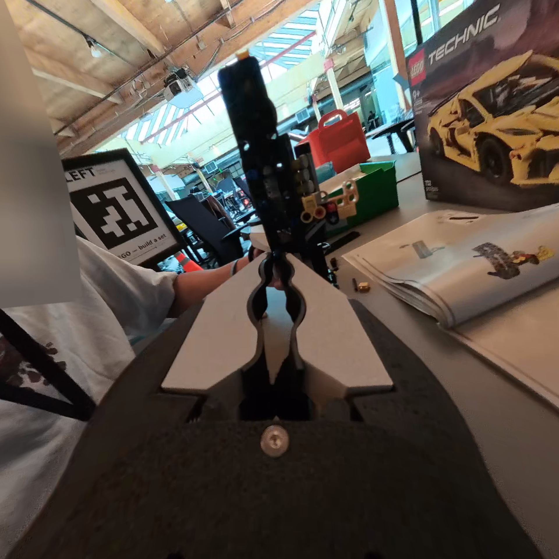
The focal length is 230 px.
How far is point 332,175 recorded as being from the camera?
3.494 feet

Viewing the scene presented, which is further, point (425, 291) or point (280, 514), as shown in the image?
point (425, 291)

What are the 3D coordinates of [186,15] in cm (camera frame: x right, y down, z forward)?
(-144.0, -407.0, 362.0)

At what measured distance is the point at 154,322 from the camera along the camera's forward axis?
44.0 cm

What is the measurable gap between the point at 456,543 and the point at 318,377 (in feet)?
0.121

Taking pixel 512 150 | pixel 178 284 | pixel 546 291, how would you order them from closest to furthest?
pixel 546 291 < pixel 512 150 < pixel 178 284

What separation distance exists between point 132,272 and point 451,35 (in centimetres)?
59.3

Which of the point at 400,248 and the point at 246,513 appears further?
the point at 400,248

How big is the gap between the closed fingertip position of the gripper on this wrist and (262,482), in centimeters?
12.1

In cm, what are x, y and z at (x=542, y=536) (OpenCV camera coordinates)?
(12.5, 12.2, 11.2)

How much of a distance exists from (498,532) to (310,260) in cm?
13.9

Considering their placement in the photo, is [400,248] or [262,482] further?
[400,248]

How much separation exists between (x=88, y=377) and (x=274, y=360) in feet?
0.792

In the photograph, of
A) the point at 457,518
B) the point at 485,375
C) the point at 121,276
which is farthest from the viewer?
the point at 121,276

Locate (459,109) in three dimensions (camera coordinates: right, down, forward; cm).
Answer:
(26.9, -25.4, 35.1)

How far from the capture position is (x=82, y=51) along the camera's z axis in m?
3.358

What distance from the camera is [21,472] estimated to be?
22.5 centimetres

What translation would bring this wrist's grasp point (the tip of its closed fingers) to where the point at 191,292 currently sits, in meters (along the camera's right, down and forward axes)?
(-0.163, 0.040, 0.284)

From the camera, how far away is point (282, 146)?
0.130m

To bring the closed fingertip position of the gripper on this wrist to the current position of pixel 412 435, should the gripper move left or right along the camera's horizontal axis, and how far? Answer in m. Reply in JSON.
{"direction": "right", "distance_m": 0.031}

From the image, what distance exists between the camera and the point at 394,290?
30.2 cm

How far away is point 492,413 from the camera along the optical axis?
15.9 cm

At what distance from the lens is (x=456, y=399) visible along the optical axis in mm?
176

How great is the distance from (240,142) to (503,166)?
1.293 feet

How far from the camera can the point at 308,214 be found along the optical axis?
14.9 centimetres

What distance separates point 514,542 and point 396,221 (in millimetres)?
524

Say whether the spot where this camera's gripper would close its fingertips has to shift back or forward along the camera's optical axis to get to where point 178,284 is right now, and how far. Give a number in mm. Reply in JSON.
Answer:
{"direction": "forward", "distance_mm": 297}
